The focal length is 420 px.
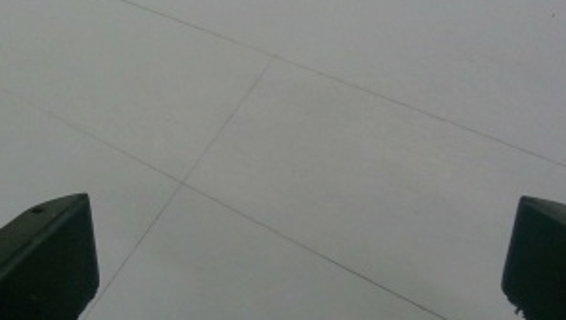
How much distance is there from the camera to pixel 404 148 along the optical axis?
0.683 ft

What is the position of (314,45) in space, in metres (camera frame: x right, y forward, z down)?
(0.018, 0.245, -0.066)

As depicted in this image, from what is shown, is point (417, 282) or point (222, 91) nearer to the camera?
point (417, 282)

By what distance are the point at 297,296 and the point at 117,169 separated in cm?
11.1

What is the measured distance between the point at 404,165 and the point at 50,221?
0.166m

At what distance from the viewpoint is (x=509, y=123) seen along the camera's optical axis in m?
0.213

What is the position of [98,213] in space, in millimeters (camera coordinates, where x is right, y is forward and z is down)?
(-90, 196, 26)

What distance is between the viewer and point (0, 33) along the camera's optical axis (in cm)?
26.2

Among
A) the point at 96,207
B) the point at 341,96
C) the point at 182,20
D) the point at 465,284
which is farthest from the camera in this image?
the point at 182,20

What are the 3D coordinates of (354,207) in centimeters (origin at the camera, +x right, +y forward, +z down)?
(3.3, 19.3, 2.2)

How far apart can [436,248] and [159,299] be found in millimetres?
123

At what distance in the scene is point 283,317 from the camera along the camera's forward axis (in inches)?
6.68

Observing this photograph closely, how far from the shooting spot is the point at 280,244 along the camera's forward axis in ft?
0.609

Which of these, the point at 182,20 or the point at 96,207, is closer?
the point at 96,207

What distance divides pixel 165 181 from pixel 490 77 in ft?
0.583

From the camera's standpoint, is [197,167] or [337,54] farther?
[337,54]

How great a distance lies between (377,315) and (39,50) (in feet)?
0.808

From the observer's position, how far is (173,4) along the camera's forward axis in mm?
268

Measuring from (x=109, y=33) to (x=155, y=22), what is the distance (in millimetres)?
29

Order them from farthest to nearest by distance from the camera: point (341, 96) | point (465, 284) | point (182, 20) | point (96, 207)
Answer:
point (182, 20) → point (341, 96) → point (96, 207) → point (465, 284)

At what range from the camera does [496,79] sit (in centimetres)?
22.8

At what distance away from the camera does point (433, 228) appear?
187mm

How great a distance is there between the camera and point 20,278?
0.196 feet
